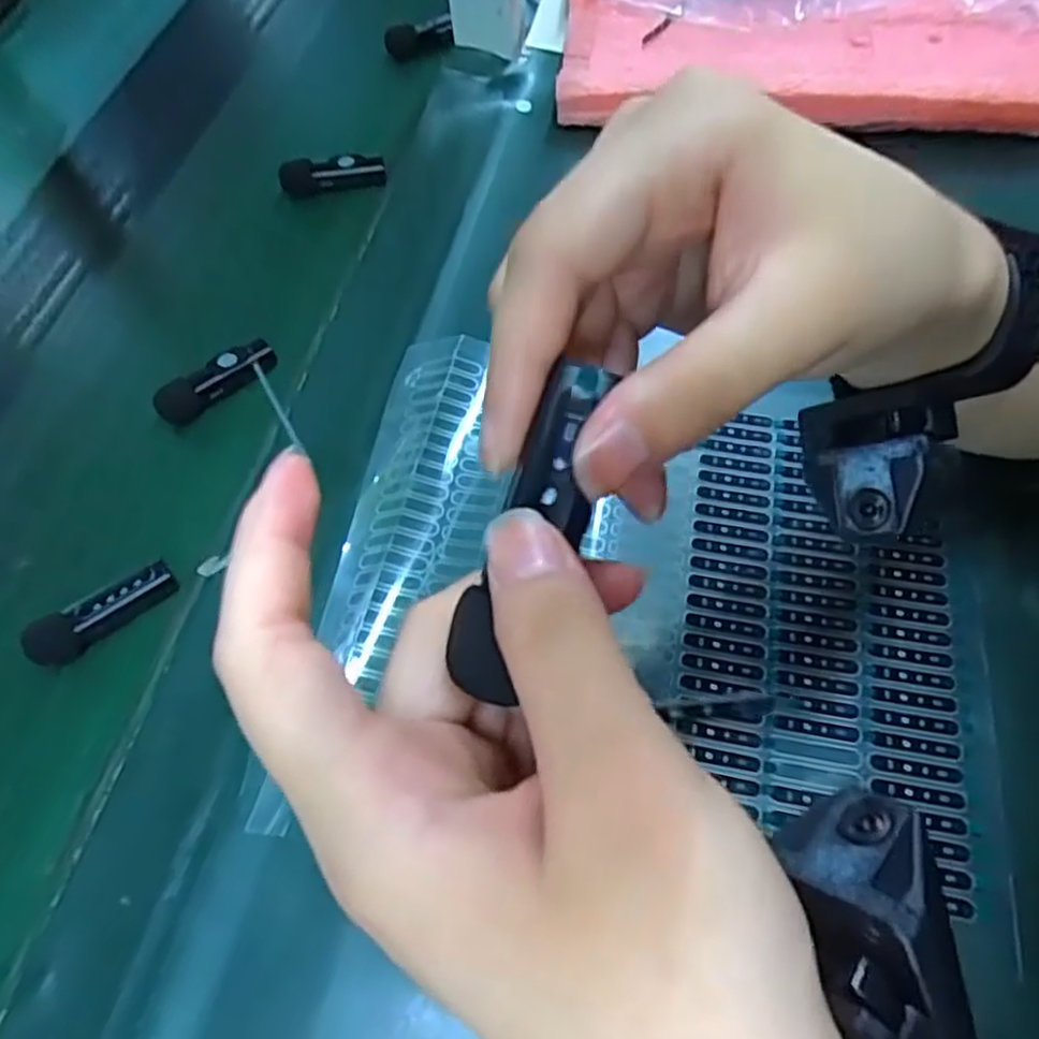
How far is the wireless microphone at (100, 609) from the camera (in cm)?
33.2
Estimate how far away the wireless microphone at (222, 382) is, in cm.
38.9
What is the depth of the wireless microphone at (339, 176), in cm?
46.8
